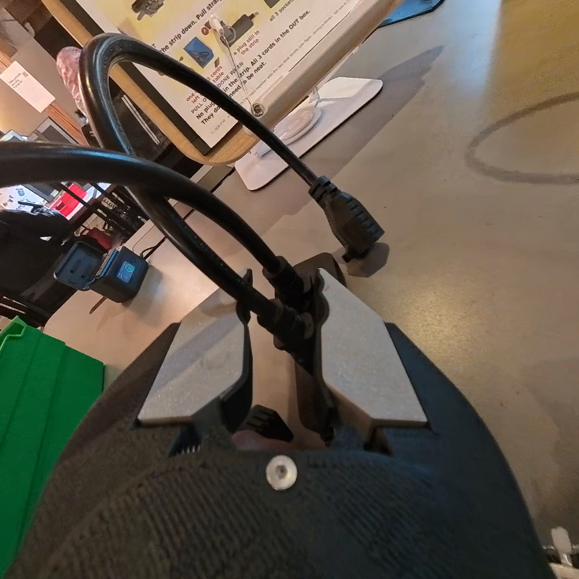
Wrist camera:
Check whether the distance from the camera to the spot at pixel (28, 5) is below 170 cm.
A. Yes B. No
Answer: B. No
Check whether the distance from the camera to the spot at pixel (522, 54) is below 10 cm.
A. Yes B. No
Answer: B. No
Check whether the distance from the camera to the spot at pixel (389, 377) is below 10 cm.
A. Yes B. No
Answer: A. Yes
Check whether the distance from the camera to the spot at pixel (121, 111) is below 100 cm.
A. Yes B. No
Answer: B. No
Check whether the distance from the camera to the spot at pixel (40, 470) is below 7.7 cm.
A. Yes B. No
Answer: B. No
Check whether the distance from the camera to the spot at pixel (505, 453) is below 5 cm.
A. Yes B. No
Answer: B. No
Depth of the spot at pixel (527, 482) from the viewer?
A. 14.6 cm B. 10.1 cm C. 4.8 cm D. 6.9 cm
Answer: B. 10.1 cm
